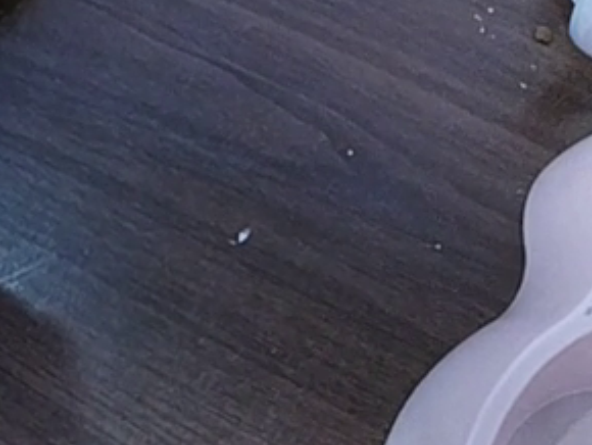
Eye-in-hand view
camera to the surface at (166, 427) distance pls 22.9 cm
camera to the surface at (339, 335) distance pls 24.3 cm
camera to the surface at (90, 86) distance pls 28.0 cm
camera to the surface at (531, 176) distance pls 26.9 cm
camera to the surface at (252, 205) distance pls 26.1 cm
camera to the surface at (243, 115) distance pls 27.5 cm
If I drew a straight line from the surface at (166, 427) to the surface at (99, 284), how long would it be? 5.9 cm
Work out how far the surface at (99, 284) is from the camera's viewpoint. 24.8 cm
